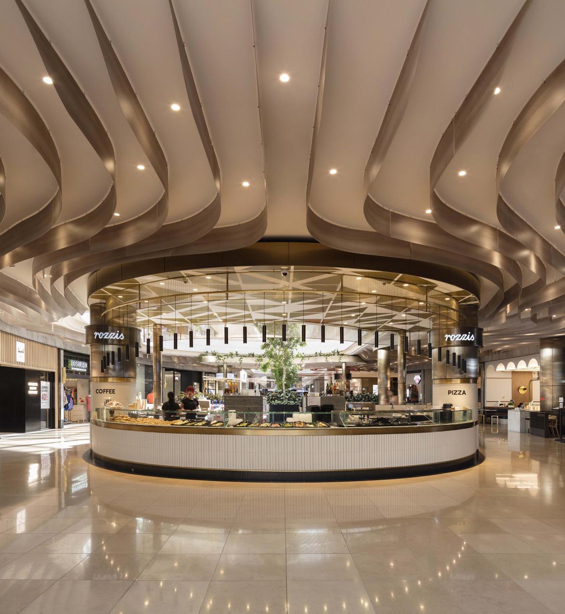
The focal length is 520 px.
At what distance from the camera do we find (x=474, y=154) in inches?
232

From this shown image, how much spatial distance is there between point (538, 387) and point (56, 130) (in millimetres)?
27539

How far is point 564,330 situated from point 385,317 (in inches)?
289

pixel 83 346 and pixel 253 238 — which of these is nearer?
pixel 253 238

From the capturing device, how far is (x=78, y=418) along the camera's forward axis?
86.2 feet

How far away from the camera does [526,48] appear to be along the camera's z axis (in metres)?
3.99

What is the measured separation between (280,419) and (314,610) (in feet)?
16.7

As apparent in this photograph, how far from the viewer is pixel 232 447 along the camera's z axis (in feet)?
27.8

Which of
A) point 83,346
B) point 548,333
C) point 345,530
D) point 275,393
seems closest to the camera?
point 345,530

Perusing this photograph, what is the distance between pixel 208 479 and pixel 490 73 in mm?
6961

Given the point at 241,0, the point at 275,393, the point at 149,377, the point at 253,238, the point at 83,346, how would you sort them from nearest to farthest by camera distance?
the point at 241,0, the point at 253,238, the point at 275,393, the point at 83,346, the point at 149,377

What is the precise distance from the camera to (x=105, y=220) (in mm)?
7051

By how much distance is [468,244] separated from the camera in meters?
8.68

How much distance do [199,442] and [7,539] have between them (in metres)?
3.68

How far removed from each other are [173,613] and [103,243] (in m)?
5.95

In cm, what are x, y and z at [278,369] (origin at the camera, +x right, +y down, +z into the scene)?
(-9, 161, 1352)

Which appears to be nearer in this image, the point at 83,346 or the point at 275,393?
the point at 275,393

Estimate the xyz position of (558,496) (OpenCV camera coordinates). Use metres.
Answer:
(3.90, 2.68, 7.37)

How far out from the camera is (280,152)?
604 centimetres

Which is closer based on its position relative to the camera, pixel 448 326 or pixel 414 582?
pixel 414 582

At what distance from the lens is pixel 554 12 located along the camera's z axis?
3582 millimetres

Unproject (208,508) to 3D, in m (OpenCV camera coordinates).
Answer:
(-0.92, 2.50, 6.46)

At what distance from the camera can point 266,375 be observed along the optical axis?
184 ft
